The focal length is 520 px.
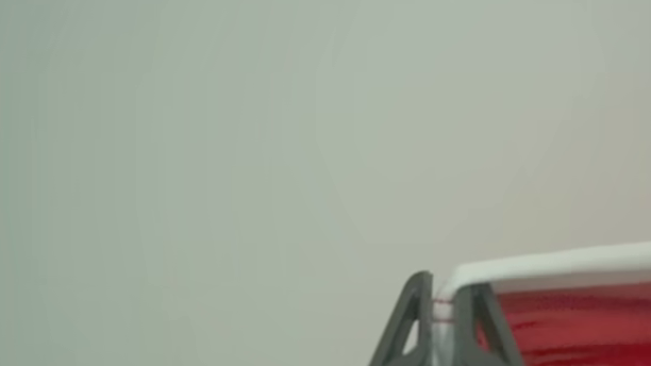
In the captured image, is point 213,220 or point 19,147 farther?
point 19,147

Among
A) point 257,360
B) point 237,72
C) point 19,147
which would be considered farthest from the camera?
point 237,72

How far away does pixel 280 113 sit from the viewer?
1.127ft

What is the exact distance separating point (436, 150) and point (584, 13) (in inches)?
5.69

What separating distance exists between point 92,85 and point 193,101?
5.4 cm

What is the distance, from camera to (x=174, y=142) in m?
0.332

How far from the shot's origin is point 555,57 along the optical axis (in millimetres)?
342

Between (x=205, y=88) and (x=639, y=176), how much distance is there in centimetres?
29.3

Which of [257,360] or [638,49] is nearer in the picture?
[257,360]

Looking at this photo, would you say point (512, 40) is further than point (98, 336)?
Yes

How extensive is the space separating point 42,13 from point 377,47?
0.651ft

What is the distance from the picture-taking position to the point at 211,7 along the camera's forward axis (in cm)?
37.3

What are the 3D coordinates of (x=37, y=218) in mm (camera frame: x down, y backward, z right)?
(19, -282, -139)

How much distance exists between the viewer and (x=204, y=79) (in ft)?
1.200

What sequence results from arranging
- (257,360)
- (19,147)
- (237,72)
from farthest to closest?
(237,72), (19,147), (257,360)

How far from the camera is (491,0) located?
1.160 feet

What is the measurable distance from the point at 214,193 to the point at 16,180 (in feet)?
0.316

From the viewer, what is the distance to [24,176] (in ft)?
0.989

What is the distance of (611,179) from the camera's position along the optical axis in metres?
0.325

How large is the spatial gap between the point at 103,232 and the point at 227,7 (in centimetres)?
17.5

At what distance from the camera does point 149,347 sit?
10.54 inches

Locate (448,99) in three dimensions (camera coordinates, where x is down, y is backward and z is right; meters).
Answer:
(-0.055, -0.339, 0.081)

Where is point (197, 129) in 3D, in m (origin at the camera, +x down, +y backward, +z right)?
(-0.031, -0.342, -0.075)
